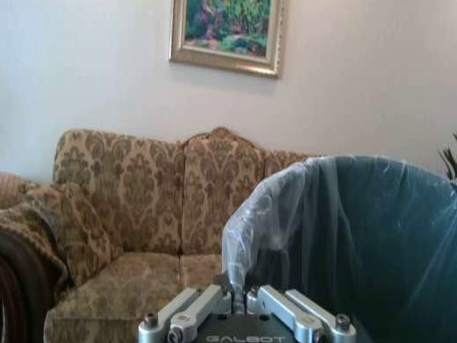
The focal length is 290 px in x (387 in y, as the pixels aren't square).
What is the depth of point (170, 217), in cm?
174.4
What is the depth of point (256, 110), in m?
2.17
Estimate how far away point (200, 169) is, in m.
1.82
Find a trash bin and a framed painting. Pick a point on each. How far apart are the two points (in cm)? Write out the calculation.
Trash bin: at (381, 240), depth: about 30.5 cm
Framed painting: at (227, 17), depth: about 206.0 cm
Gap in the image plane: about 95.3 cm
Depth gap = 206.0 - 30.5 = 175.5 cm
Distance = sqrt(gap in the image plane^2 + depth gap^2) = sqrt(95.3^2 + 175.5^2) = 199.7 cm
